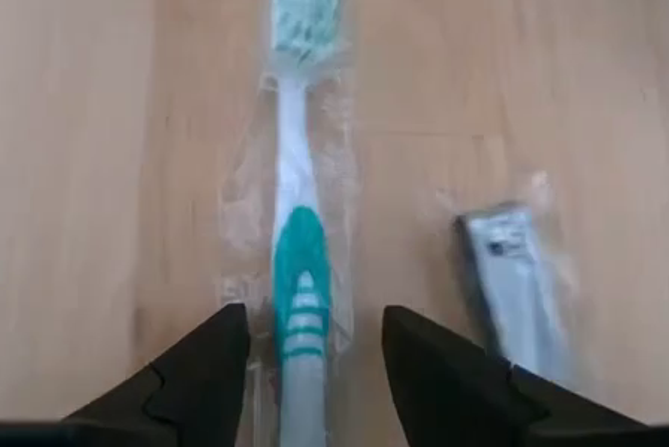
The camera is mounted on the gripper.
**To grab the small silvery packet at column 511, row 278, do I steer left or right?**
Right.

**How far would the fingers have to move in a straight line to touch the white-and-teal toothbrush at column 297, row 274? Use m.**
About 0.015m.

